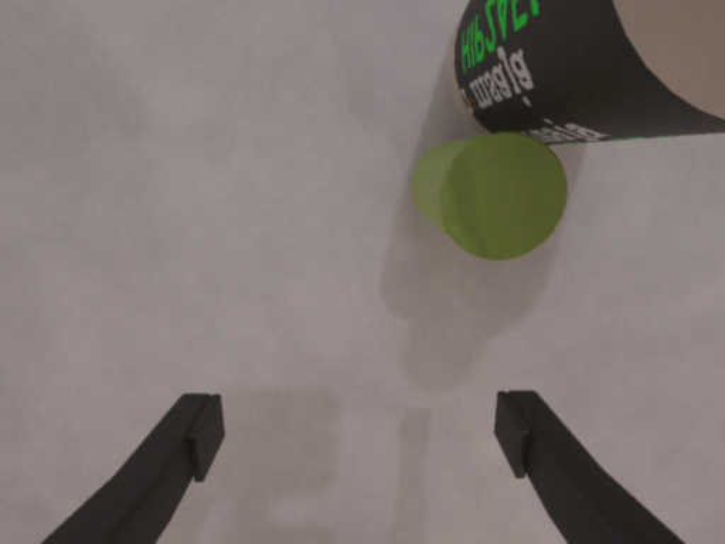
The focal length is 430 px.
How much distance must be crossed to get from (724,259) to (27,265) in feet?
1.028

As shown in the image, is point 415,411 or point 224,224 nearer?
point 224,224

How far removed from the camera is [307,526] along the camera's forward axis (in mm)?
229

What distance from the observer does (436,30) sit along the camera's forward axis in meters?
0.167

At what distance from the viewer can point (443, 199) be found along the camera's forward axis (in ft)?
0.374

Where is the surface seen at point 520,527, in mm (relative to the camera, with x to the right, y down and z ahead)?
(85, 138, 229)

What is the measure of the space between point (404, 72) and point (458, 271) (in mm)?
87

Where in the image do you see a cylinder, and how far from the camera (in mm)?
(492, 193), 114 mm

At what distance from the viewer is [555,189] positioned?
113mm

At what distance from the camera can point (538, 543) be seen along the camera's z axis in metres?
0.232

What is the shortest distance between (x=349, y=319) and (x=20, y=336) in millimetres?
155

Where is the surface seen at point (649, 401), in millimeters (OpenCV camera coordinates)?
(141, 64, 210)

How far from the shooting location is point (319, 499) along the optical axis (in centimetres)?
22.4

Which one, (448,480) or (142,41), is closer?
(142,41)

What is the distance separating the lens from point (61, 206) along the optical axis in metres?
0.185

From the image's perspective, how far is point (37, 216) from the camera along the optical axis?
0.609ft

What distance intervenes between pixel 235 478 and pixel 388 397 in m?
0.091
